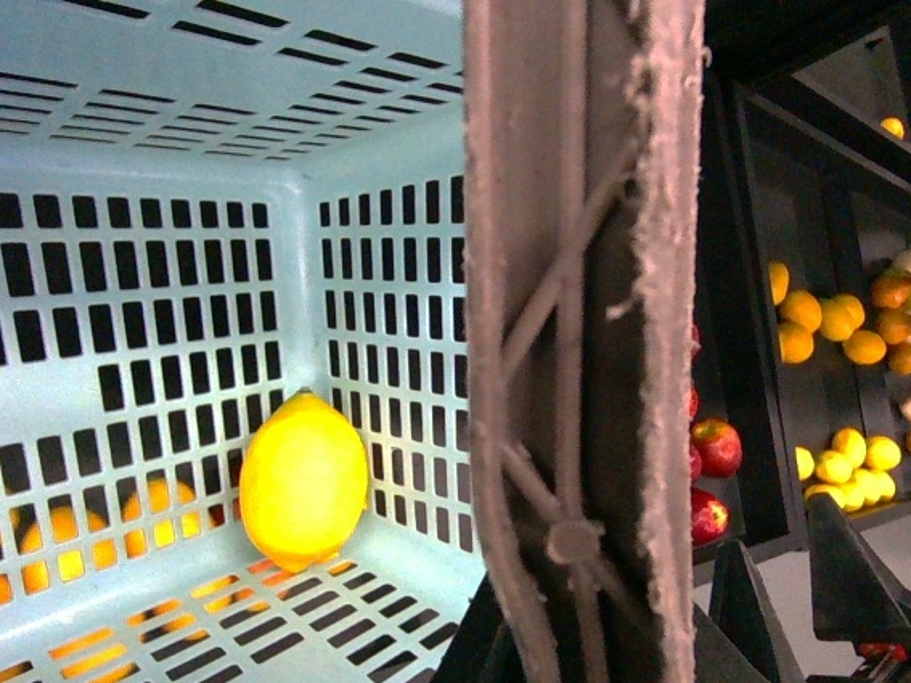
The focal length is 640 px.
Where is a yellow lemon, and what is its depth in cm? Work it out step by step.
Position in the image: (306, 479)
Opposite edges: (252, 542), (353, 428)
Size in pixels = √((353 - 252)² + (542 - 428)²) = 152 px
Real size ≈ 7.7 cm
Depth = focal length · real size / size in pixels = 640 · 7.7 / 152 = 32.4 cm
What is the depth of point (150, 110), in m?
0.226
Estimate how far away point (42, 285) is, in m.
0.273
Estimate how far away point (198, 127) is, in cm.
25.3
